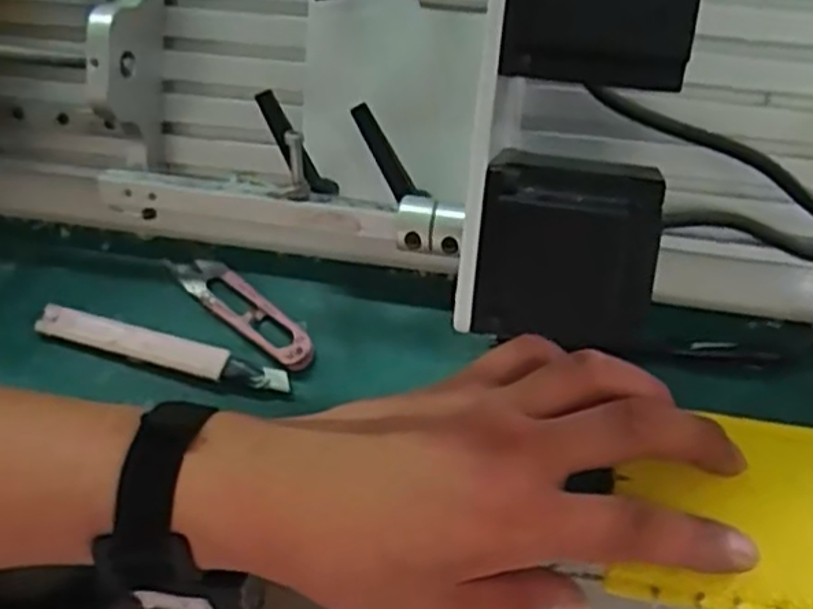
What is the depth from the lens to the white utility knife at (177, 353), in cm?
40.1
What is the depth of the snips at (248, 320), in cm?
41.3
